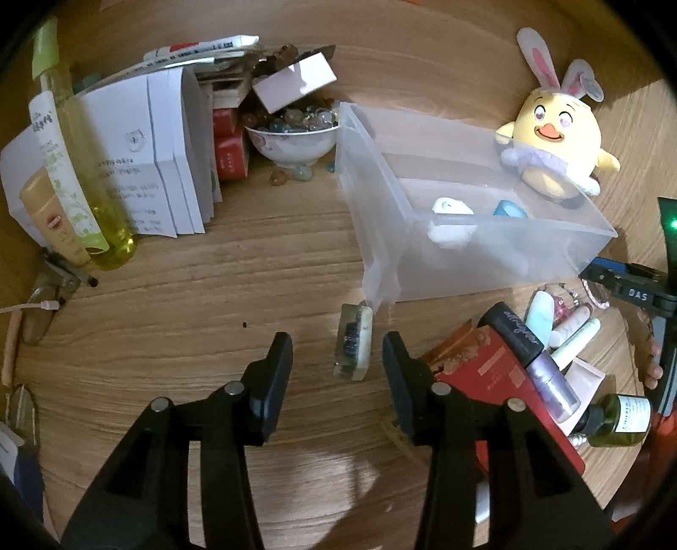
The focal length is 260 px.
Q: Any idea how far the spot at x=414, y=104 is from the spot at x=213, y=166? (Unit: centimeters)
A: 27.2cm
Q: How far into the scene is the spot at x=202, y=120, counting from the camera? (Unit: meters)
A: 0.147m
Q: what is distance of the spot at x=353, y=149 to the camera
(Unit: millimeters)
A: 170mm
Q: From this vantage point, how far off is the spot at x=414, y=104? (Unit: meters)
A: 0.289m
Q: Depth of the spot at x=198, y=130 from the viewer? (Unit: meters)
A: 0.143m
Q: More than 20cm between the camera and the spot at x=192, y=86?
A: nope
